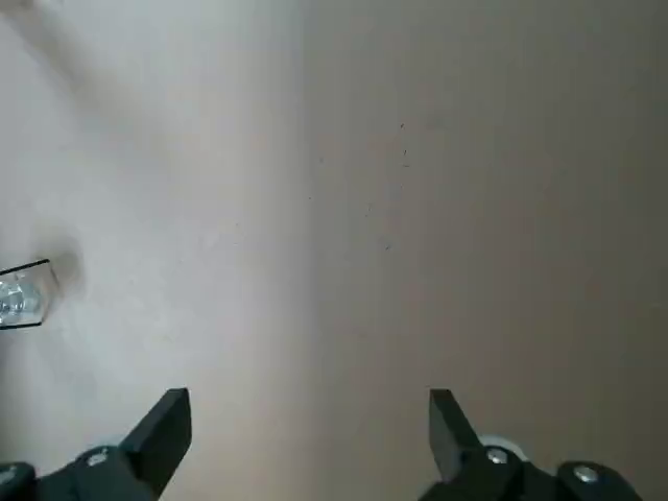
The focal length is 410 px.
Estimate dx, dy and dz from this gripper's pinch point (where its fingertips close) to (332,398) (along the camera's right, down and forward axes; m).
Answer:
(0.004, 0.168, 0.459)

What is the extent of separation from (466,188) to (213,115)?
373 mm

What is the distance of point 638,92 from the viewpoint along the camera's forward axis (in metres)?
0.517

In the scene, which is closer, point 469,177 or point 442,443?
point 442,443

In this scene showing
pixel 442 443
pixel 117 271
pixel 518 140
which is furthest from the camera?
pixel 117 271

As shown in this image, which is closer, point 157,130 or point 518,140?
point 518,140

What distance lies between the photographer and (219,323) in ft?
2.033

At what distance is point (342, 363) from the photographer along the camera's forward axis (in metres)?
0.606

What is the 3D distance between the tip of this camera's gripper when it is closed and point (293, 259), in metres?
0.444

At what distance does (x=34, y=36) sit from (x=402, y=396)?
0.763m

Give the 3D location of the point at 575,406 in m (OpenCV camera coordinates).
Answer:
(0.346, 0.222, 0.577)

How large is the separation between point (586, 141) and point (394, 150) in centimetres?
25.3

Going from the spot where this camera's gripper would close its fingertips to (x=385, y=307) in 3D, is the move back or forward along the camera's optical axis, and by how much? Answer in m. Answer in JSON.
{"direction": "forward", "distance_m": 0.433}

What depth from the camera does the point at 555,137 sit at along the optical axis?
534 millimetres

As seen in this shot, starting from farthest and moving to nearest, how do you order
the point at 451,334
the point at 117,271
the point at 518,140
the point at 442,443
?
the point at 117,271 > the point at 451,334 > the point at 518,140 > the point at 442,443

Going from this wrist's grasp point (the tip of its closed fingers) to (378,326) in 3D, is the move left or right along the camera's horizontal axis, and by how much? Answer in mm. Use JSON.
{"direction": "right", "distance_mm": 72}

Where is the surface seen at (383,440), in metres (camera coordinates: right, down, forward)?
(0.074, 0.288, 0.614)

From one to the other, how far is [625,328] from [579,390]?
0.356 feet

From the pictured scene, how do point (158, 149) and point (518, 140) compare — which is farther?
point (158, 149)

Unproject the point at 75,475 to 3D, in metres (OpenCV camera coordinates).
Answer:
(-0.059, 0.050, 0.090)

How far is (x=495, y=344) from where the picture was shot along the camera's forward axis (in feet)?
1.899

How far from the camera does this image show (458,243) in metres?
0.566

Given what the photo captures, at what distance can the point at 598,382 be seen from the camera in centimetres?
56.9

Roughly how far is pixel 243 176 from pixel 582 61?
47.9 cm

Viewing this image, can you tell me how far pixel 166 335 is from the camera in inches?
24.88

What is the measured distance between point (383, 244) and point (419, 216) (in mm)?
63

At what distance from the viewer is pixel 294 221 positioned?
1.928 feet
